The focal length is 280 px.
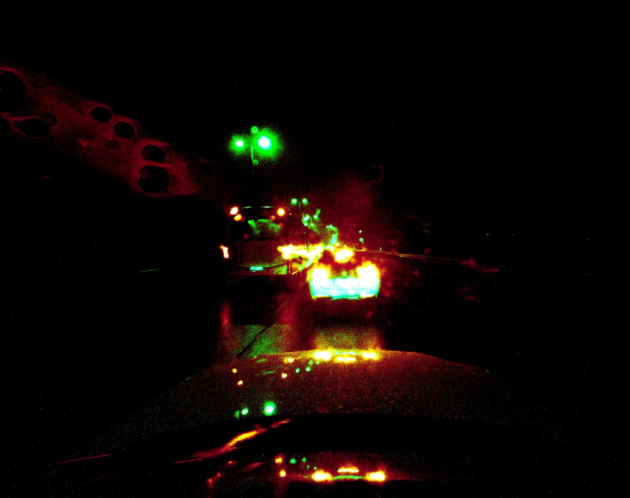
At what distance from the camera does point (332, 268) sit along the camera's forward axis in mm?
6385

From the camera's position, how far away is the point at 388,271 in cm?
1640

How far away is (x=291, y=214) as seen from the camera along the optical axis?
39.1 feet

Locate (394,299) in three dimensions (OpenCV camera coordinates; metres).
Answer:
(2.28, 1.42, 7.74)

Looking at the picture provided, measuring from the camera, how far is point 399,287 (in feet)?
32.3

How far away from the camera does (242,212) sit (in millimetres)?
10850

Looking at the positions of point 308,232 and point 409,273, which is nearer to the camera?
point 409,273

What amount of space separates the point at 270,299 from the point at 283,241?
2267 mm

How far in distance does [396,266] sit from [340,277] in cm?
1370

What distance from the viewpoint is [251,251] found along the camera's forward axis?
10.8 metres

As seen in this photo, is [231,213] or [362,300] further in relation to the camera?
[231,213]

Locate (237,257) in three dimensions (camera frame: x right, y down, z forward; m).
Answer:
(-2.99, 0.34, 10.88)

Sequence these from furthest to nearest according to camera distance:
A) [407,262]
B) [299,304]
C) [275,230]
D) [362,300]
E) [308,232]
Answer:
[407,262], [308,232], [275,230], [299,304], [362,300]

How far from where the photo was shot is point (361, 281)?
20.7ft

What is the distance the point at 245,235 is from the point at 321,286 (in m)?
5.49

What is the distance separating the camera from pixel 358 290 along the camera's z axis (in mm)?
6219

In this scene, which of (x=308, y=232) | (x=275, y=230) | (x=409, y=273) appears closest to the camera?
(x=275, y=230)

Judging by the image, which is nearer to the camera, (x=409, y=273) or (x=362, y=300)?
(x=362, y=300)

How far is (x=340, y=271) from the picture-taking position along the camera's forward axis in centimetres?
633

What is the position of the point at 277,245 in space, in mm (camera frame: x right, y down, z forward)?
(-1454, -150, 10806)

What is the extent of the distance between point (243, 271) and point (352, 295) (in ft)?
19.3

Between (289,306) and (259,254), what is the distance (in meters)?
4.14

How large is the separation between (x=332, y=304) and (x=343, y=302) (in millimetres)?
583
